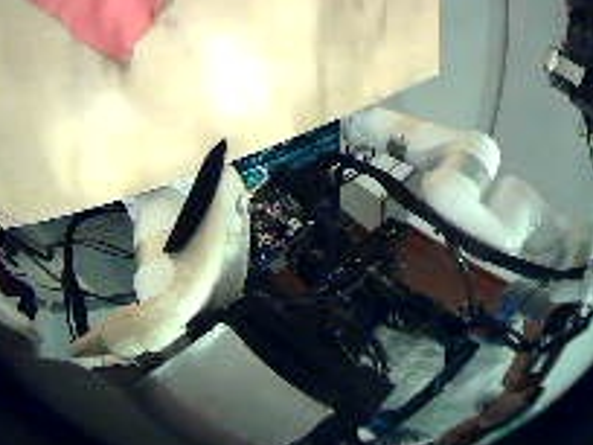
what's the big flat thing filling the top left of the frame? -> It looks like a pale, light wood-coloured tabletop.
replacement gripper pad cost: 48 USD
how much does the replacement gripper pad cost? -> The replacement gripper pad costs 48 USD.
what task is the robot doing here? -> It's not clear from this frame; the camera just shows the edge of a table with a cluttered area of cables and equipment beyond it.
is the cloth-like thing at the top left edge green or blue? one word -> Pink
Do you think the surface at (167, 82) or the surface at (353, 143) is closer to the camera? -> the surface at (167, 82)
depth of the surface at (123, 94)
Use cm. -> 19.4 cm
